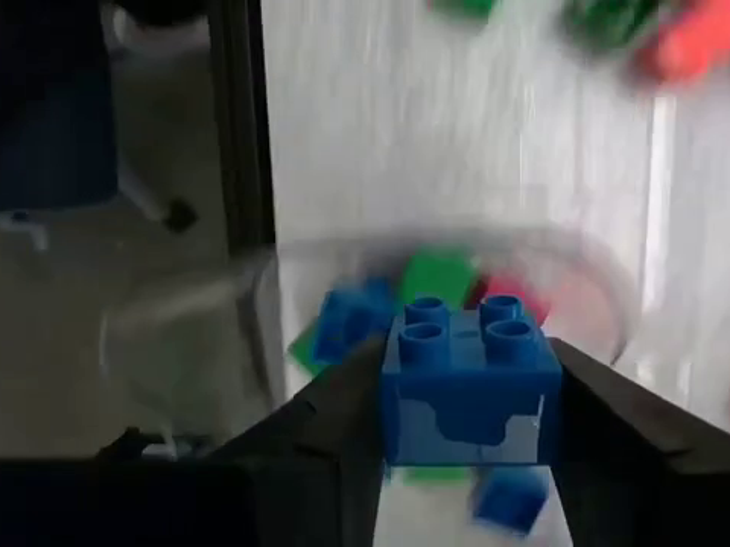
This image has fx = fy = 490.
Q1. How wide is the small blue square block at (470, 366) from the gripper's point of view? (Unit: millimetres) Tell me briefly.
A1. Around 29 millimeters, I'd say.

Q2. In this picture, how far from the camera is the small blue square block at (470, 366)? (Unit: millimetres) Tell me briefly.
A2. 82 millimeters.

